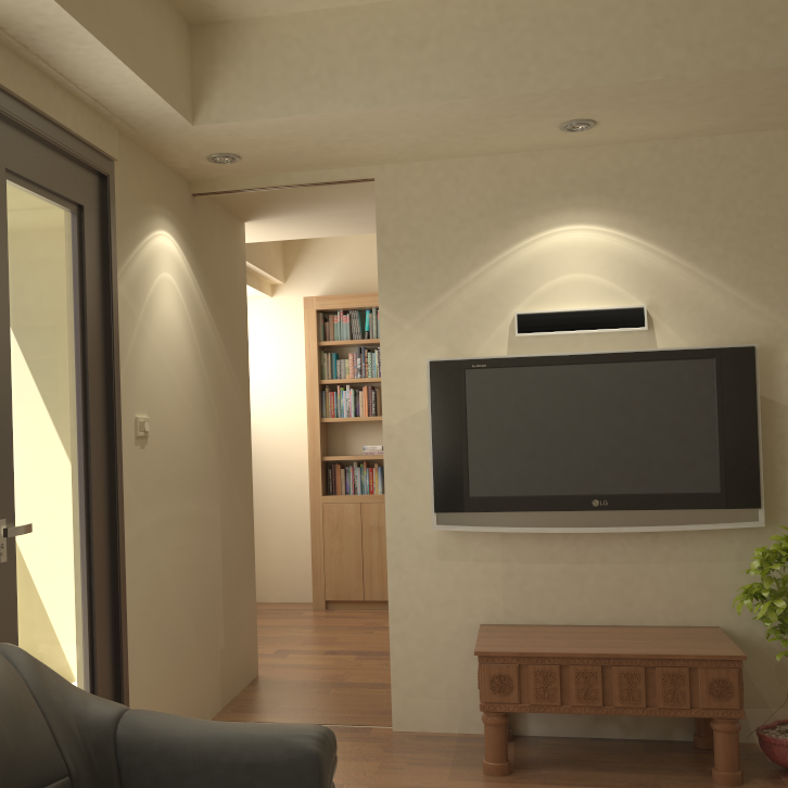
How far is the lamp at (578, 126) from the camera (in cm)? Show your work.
Opposite edges: (559, 127), (596, 123)
Actual span: about 15.3 cm
Span in pixels = sqrt((596 - 559)^2 + (127 - 123)^2) = 37 px
Focal length: about 960 px
Distance from the camera = focal length * actual span / span in pixels = 960 * 15.3 / 37 = 397.0 cm
